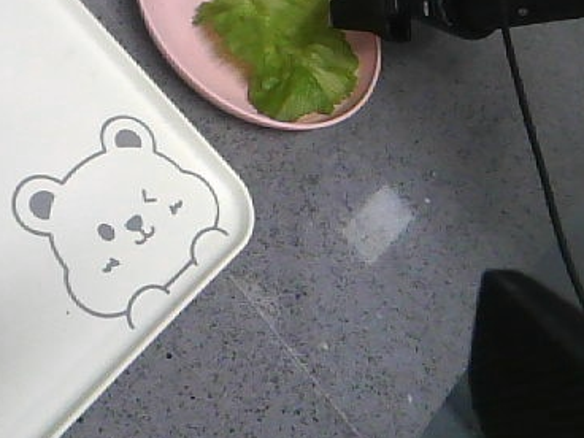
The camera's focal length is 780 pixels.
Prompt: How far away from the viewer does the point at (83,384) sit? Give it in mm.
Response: About 400 millimeters.

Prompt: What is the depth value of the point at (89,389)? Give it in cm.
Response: About 40.0 centimeters.

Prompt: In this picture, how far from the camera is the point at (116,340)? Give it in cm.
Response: About 41.8 centimeters.

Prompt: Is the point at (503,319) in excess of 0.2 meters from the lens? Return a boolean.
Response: False

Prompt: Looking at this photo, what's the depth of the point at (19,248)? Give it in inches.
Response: About 16.0 inches.

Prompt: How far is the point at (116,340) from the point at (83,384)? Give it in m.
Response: About 0.029 meters.

